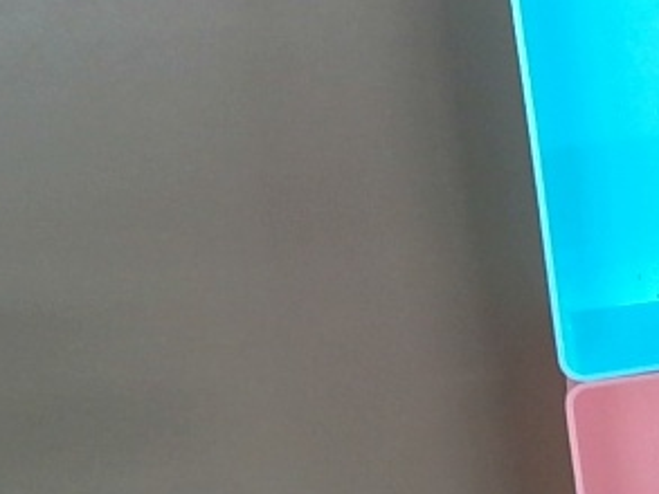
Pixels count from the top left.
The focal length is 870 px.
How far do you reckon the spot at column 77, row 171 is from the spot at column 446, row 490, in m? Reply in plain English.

Taking depth into account, the spot at column 77, row 171 and the spot at column 446, row 490 are 0.332 m apart.

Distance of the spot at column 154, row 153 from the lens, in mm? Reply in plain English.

The spot at column 154, row 153 appears at a camera distance of 592 mm.

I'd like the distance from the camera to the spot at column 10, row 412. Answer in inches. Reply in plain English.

Looking through the camera, the spot at column 10, row 412 is about 25.4 in away.

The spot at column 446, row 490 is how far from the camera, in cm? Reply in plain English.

In camera coordinates, the spot at column 446, row 490 has a depth of 60.8 cm.

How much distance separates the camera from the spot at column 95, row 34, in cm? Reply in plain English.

Measured from the camera, the spot at column 95, row 34 is 58.1 cm away.

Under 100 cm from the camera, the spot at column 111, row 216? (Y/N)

Y

